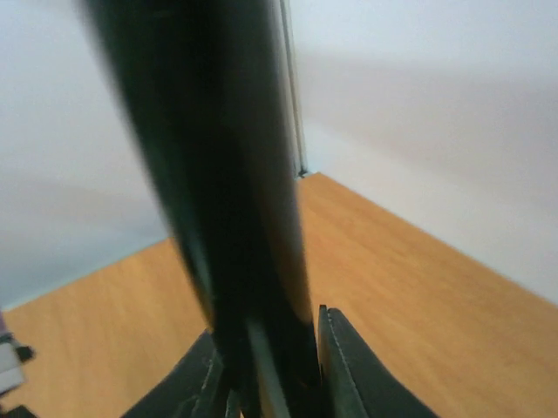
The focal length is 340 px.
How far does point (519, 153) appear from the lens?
0.38 m

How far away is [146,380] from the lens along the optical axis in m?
0.41

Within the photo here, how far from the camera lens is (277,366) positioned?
0.216 feet

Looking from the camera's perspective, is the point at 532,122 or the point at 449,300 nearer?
the point at 532,122

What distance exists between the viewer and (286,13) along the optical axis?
637 millimetres

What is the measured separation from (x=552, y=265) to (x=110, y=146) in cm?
66.9

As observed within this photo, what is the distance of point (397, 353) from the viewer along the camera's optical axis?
39.6cm

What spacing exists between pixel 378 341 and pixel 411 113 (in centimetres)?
31.4

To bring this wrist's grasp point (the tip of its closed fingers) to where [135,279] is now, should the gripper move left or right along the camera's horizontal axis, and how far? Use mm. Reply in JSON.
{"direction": "left", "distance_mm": 236}

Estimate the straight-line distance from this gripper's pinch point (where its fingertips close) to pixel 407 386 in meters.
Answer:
0.34

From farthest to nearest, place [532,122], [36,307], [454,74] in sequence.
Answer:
[36,307]
[454,74]
[532,122]

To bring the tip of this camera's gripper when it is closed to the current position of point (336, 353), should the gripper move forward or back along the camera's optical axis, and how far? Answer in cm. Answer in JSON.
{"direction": "back", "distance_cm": 2.9}

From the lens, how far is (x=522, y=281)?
44.0 cm

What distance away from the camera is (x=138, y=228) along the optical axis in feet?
2.24

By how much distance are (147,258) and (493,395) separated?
1.741 feet

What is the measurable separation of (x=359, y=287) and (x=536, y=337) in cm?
20.7

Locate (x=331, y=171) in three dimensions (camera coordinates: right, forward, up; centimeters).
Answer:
(11.7, 72.9, 7.3)

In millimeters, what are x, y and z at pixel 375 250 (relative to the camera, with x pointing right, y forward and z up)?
(156, 541, -69)

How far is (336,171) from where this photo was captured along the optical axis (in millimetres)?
712

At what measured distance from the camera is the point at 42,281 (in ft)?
2.06

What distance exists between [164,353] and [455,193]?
44.9 centimetres

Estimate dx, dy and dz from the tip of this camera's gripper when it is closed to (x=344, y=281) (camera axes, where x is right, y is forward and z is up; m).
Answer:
(0.098, 0.402, -0.075)

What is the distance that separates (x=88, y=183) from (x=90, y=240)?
116mm

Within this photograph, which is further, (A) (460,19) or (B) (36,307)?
(B) (36,307)

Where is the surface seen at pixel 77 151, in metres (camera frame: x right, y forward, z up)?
(-0.335, 0.572, 0.093)

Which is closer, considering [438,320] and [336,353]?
[336,353]

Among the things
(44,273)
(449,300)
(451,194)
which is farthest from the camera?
(44,273)
